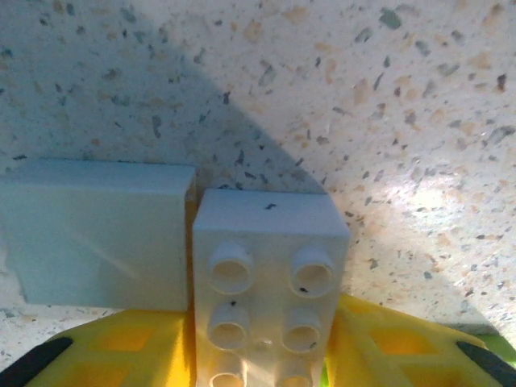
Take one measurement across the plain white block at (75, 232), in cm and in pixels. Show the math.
Actual size ≈ 3.8 cm
Edge pixels: (5, 229), (185, 238)
Size in the image = √((185 - 5)² + (238 - 229)²) = 180 px
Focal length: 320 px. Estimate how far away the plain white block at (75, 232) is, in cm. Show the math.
Depth = focal length · actual size / size in the image = 320 · 3.8 / 180 = 6.8 cm
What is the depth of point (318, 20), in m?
0.063
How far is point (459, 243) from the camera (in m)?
0.086
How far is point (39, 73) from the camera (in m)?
0.067
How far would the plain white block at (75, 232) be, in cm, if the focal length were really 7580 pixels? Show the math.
Depth = focal length · actual size / size in the image = 7580 · 3.8 / 180 = 160.0 cm
